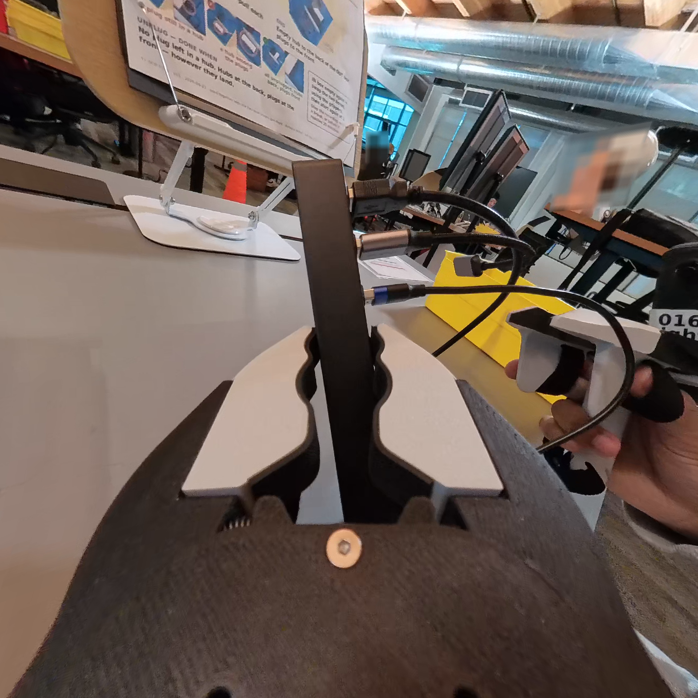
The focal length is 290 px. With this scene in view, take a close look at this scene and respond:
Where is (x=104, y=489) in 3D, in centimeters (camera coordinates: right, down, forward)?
(-11.9, 6.8, 14.2)

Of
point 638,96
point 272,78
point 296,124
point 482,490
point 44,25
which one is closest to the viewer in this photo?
point 482,490

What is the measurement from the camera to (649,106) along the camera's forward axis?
146.83 inches

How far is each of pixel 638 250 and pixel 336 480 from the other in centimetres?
179.0

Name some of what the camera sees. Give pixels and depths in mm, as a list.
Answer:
- yellow bin [502,333]: 447 mm
- black hub [333,286]: 119 mm
- grey metal plug [384,246]: 127 mm
- white stand [212,230]: 428 mm
- black plug [377,199]: 127 mm
- instruction sheet [245,48]: 306 mm

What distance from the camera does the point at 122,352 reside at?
210 mm

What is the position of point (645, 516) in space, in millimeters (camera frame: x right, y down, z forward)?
(232, 131, 229)

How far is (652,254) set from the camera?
50.18 inches

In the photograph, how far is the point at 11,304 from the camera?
20.5 centimetres

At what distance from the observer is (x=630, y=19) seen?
3.660m

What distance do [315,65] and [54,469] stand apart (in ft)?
1.568

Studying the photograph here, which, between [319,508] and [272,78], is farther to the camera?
[272,78]

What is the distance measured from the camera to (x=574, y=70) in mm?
4079

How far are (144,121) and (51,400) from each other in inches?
10.42

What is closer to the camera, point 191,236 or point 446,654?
point 446,654

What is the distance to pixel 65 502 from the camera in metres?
0.132

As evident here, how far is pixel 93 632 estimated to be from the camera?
0.044 m

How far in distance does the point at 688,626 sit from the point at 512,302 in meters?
1.686
